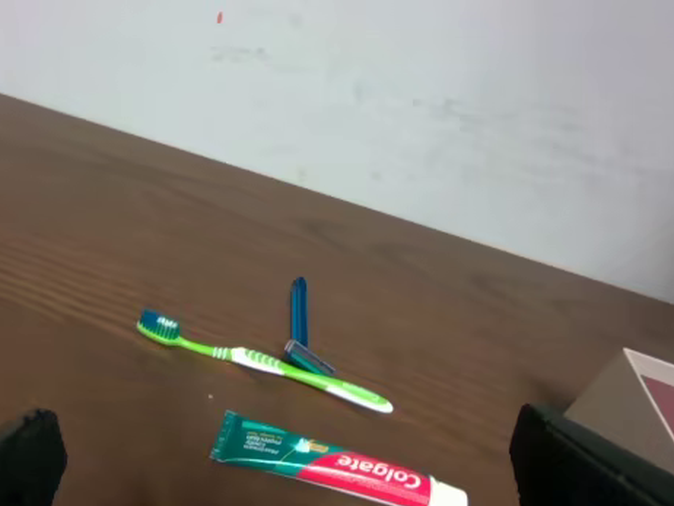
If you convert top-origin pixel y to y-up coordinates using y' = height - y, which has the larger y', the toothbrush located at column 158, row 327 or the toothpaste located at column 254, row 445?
the toothbrush
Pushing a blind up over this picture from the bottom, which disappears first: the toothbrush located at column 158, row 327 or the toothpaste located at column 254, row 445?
the toothpaste
